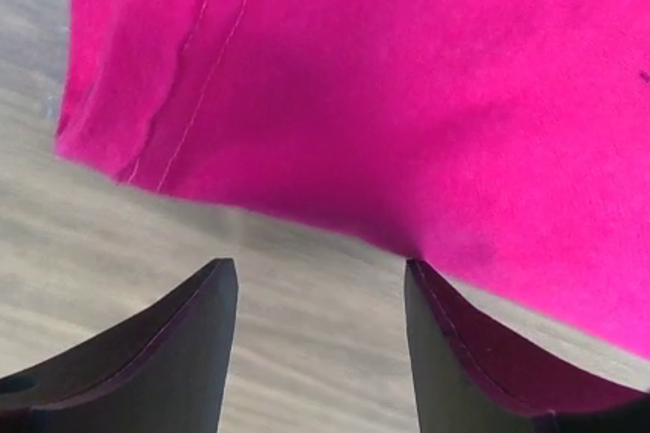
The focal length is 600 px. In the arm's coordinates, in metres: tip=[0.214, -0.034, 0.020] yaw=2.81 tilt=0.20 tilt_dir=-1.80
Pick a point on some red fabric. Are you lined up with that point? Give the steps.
Red fabric: at (516, 55)
Spot straight below the gripper: (320, 243)
Error right in the image ≈ 0.042 m
Error up in the image ≈ 0.054 m
Image right, in the arm's axes = (cos(yaw), sin(yaw)) = (cos(2.81), sin(2.81)) = (-0.946, 0.326)
Image up, in the arm's axes = (-sin(yaw), cos(yaw)) = (-0.326, -0.946)
Move = error right × image right + error up × image up = 0.042 × (-0.946, 0.326) + 0.054 × (-0.326, -0.946) = (-0.057, -0.037) m
Goal = tip + move = (0.214, -0.034) + (-0.057, -0.037) = (0.157, -0.071) m
Length of the move = √((-0.057)² + (-0.037)²) = 0.068 m
Lined up (within 0.02 m)? 0.068 ≥ 0.02, so no
